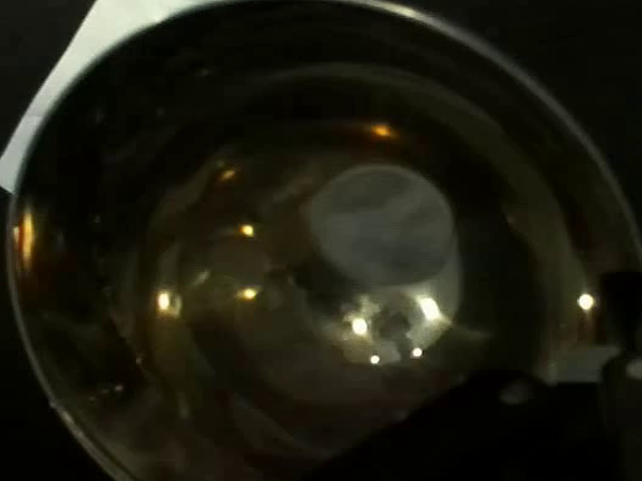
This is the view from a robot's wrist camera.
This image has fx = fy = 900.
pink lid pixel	not visible
